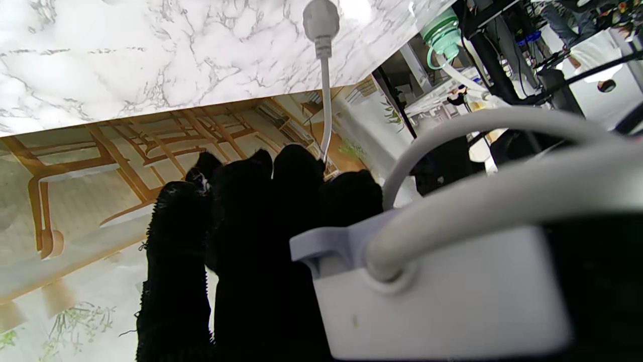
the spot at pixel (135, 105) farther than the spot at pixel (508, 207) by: 34.1 cm
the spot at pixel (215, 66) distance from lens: 40.5 cm
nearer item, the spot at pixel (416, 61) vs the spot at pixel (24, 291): the spot at pixel (24, 291)
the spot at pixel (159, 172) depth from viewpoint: 60.5 cm
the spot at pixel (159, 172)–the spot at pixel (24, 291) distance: 29.1 cm
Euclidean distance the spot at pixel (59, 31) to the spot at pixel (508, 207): 35.3 cm
